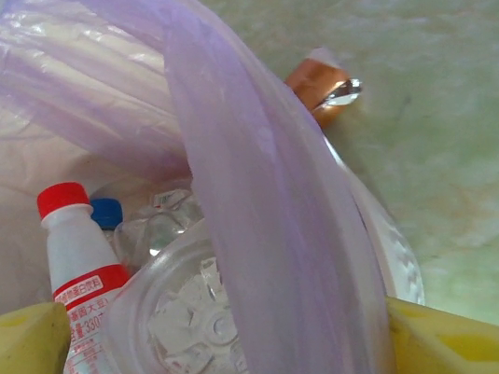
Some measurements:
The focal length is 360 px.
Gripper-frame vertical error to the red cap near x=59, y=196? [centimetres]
The gripper should go 2.7 cm down.
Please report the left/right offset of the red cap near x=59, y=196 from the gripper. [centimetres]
Maybe 8.5 cm to the left.
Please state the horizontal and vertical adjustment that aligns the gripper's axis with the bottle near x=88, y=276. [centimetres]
Move the gripper 6.3 cm to the left and 5.7 cm down.
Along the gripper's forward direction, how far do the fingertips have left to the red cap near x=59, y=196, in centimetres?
Around 11.5 cm forward.
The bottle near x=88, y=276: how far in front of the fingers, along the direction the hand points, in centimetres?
About 8.2 cm along the axis.
